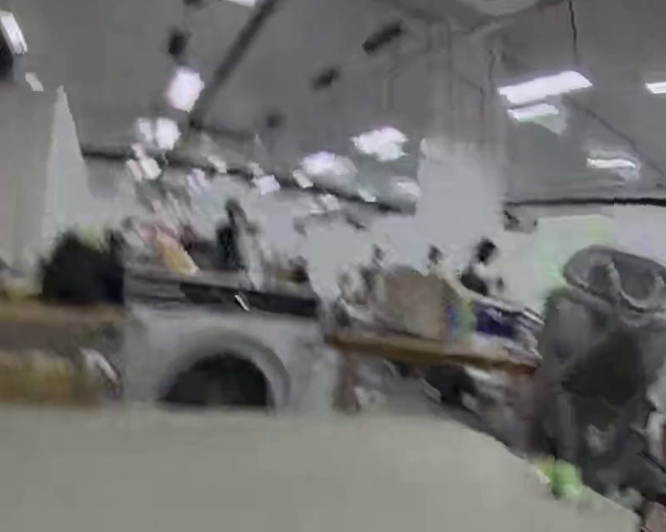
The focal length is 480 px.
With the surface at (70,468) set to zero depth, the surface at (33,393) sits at 24.8 inches.
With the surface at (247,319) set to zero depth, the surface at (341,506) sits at -28.7 inches.
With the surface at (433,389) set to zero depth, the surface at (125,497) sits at -155.9 inches.
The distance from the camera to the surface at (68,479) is 19.6 inches.
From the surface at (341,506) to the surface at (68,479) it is 15.0 inches.
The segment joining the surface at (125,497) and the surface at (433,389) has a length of 166.4 inches.
